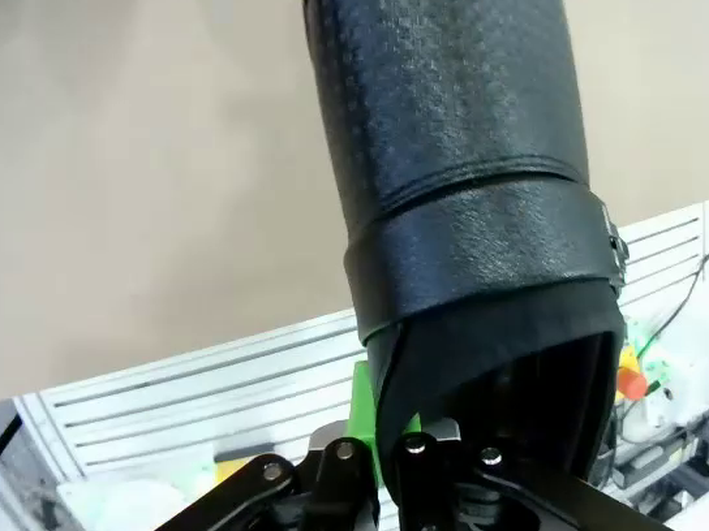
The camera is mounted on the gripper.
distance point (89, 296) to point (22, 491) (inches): 62.1
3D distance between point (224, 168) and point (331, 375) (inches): 11.7
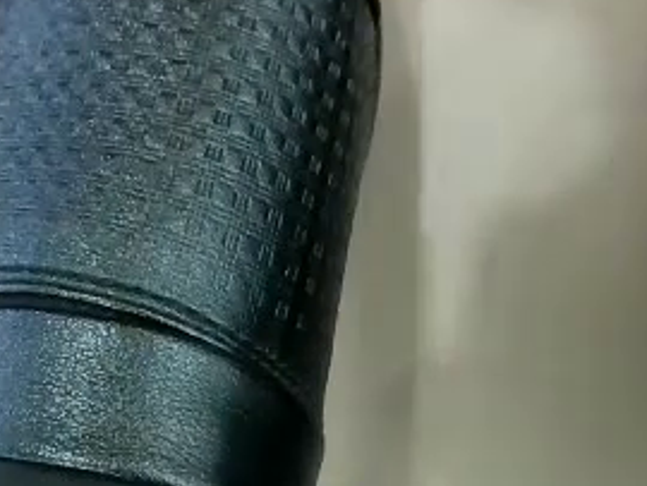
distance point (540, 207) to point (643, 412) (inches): 2.3
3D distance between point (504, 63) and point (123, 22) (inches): 4.0
